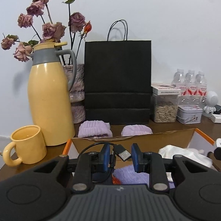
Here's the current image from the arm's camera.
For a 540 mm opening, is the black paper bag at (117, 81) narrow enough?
Yep
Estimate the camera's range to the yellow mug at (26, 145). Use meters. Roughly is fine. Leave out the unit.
0.28
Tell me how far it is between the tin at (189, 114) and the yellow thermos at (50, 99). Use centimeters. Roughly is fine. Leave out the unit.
52
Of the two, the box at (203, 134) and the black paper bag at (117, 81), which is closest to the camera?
box
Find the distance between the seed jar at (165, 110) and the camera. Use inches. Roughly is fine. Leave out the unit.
21
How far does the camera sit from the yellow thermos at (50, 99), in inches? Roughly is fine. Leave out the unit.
14
